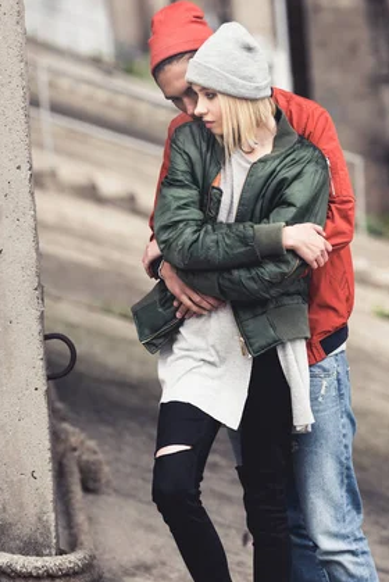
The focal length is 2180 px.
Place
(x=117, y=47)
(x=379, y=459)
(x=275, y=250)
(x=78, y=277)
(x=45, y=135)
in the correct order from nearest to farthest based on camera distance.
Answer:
(x=275, y=250), (x=379, y=459), (x=78, y=277), (x=45, y=135), (x=117, y=47)

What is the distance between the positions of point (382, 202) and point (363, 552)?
57.4 feet

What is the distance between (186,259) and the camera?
5757 mm

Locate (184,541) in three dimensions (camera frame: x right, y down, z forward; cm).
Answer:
(-3, 66, 577)

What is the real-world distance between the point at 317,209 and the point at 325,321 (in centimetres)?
35

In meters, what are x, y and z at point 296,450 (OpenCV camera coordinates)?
(0.29, 0.45, 6.12)

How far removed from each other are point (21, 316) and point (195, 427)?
2.73ft

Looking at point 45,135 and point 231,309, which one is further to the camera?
point 45,135

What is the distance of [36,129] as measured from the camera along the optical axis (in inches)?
932

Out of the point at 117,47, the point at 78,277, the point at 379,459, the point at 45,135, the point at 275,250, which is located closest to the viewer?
the point at 275,250

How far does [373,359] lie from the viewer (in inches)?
552

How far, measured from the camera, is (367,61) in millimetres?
23278

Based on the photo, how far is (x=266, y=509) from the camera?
597 cm

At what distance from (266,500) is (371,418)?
607 cm

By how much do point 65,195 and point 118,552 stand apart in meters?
11.2

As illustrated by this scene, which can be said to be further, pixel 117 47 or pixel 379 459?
pixel 117 47

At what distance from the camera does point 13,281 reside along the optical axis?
6333 mm

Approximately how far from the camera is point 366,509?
31.8ft

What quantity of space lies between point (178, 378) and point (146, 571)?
199cm

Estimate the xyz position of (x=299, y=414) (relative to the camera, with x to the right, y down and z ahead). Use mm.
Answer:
(281, 332, 5853)

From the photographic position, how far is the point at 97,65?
34571mm

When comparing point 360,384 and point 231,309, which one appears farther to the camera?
point 360,384

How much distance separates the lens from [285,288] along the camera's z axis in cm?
584
